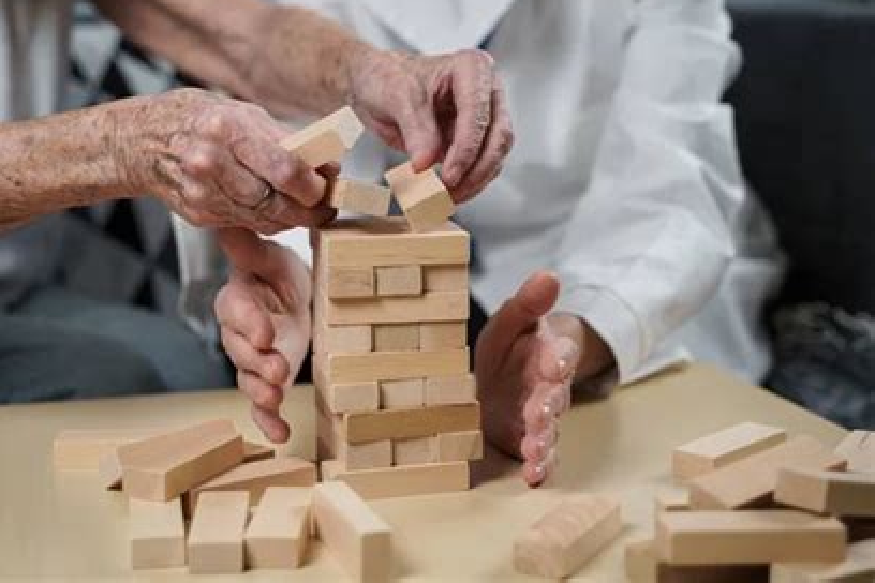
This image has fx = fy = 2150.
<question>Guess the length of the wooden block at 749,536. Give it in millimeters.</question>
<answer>77 mm.</answer>
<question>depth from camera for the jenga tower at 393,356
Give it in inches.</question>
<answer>38.6 in.</answer>
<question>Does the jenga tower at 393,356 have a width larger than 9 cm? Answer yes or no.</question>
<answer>No.</answer>
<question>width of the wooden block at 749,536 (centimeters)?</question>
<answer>2.1 cm.</answer>
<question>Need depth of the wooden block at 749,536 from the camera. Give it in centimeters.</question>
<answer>87.8 cm.</answer>
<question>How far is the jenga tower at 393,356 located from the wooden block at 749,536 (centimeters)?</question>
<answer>18.9 cm.</answer>
